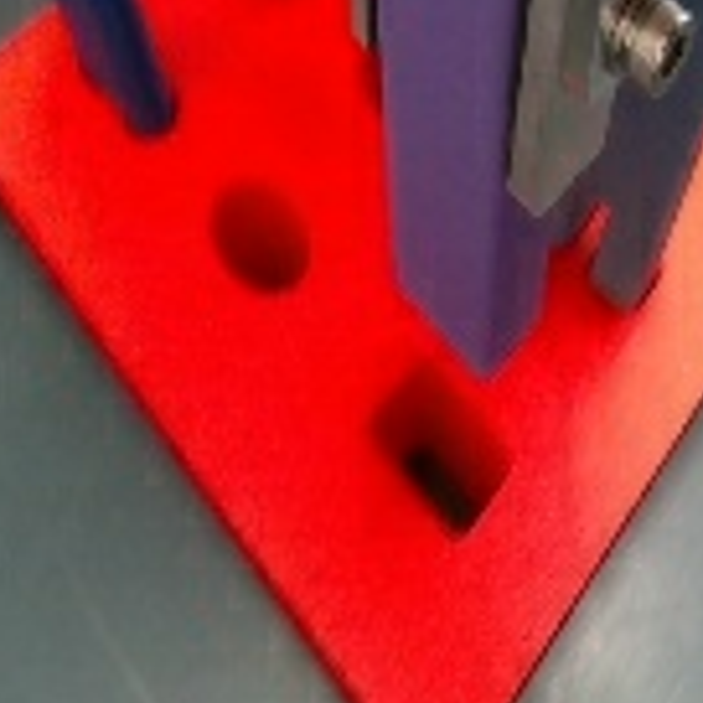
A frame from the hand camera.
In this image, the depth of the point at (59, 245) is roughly 25.5 cm.
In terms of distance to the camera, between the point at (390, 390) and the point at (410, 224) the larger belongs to the point at (390, 390).
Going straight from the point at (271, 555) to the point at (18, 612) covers 9.9 cm.
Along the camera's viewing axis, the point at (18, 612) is 26.8 cm out.
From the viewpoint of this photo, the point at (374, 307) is 24.2 cm away.
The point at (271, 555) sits 21.9 cm from the camera.
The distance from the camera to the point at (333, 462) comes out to 22.6 cm.
